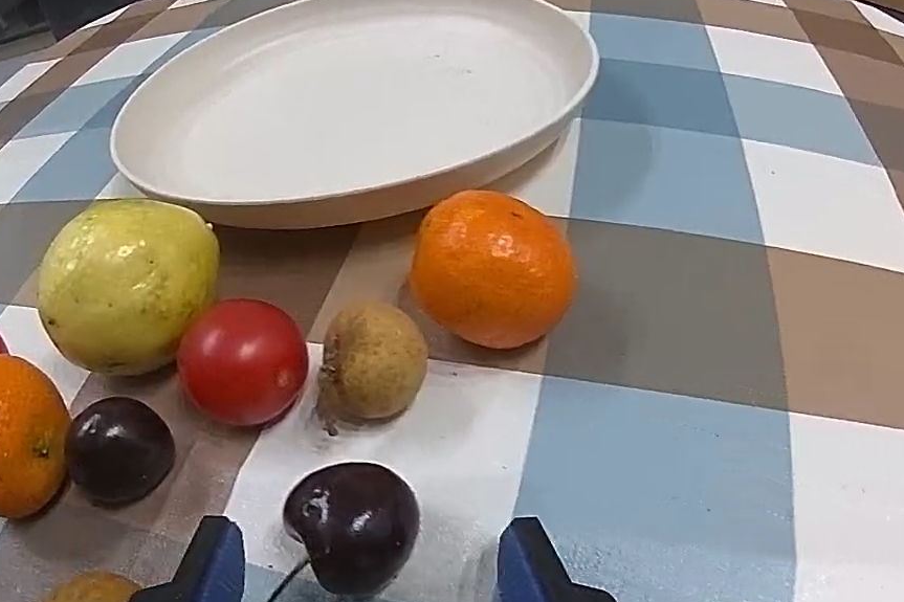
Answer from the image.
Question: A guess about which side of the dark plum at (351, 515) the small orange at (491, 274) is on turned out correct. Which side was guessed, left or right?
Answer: Right

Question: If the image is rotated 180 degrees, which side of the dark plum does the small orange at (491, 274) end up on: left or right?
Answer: Left

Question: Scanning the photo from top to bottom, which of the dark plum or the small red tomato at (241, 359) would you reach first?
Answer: The small red tomato

